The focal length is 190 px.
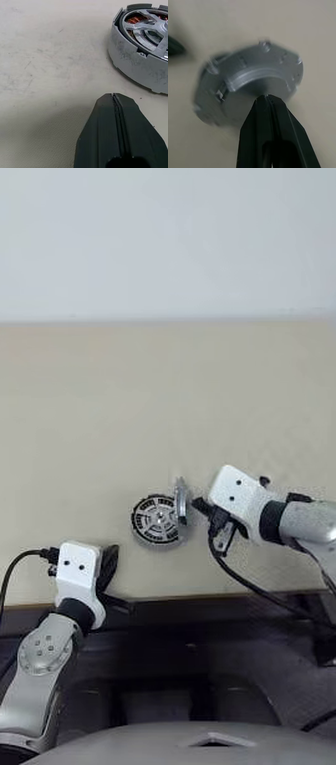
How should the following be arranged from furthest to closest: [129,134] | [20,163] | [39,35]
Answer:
1. [39,35]
2. [20,163]
3. [129,134]

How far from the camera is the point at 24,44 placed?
0.152m

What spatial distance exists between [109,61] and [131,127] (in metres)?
0.090

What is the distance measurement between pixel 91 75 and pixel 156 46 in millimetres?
49

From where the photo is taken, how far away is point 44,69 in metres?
0.135

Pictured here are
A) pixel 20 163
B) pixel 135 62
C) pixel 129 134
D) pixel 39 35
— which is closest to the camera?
pixel 129 134

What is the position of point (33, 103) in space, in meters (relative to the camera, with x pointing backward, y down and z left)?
(-0.114, 0.012, 0.030)

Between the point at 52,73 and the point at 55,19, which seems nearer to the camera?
the point at 52,73

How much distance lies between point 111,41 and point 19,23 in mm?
87

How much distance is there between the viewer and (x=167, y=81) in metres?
0.118

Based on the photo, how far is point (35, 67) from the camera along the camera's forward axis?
13.6 cm

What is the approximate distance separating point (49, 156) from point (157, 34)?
0.109m

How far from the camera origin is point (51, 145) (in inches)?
3.81

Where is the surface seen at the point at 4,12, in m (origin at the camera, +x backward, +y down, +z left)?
(-0.183, -0.069, 0.076)

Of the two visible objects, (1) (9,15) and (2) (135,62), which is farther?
(1) (9,15)

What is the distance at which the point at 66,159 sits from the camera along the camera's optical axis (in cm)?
9.2

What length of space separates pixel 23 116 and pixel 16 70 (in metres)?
0.039

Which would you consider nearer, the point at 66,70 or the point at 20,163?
the point at 20,163

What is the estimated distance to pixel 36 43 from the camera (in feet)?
0.510

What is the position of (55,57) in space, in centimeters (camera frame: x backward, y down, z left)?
(-14.5, -2.0, 2.1)

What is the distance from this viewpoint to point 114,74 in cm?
13.9

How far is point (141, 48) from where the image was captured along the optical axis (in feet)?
0.392

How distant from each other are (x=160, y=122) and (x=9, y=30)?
14.1 centimetres
